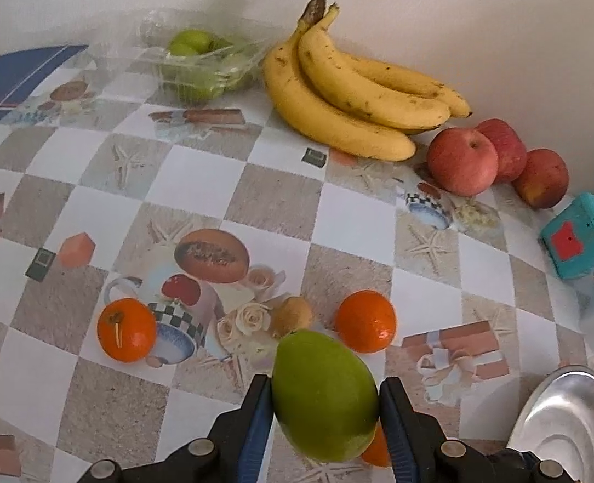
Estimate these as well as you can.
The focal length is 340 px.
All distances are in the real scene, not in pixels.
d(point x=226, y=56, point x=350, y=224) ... 211 mm
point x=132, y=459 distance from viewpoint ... 146 mm
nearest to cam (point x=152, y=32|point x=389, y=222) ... Point x=389, y=222
